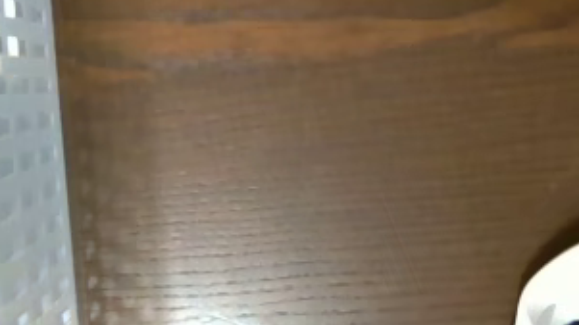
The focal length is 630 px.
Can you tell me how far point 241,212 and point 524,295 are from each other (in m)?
0.117

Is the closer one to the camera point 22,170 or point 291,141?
point 22,170

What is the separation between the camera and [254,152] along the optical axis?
0.259m

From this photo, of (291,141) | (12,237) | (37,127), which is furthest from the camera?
(291,141)

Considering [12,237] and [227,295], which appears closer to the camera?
[12,237]

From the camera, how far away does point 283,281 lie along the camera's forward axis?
26.5 cm

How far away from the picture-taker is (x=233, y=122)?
25.7 centimetres

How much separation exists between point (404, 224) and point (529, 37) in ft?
0.290

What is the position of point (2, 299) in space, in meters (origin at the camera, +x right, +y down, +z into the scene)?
(-0.091, 0.043, 0.193)

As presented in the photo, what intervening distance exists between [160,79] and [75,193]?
0.062 m

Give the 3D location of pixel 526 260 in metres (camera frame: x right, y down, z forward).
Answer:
(0.095, 0.039, 0.259)

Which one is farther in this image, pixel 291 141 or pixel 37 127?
pixel 291 141

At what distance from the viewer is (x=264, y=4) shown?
0.251m

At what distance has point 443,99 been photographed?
252mm

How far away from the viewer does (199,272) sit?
26.6cm

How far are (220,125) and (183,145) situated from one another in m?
0.017

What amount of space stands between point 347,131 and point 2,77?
131 mm

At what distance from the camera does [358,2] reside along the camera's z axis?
9.81 inches

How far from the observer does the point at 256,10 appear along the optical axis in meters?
0.251

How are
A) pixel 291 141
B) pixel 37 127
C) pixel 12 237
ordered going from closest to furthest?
pixel 12 237
pixel 37 127
pixel 291 141

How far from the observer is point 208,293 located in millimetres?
267

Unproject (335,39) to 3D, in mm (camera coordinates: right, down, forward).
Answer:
(18, -50, 251)

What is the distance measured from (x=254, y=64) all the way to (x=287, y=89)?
0.66 inches
